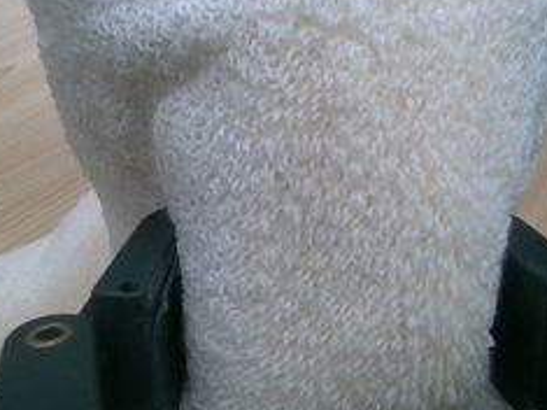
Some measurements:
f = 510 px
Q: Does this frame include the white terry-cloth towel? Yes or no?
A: yes
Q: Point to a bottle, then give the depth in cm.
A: not found
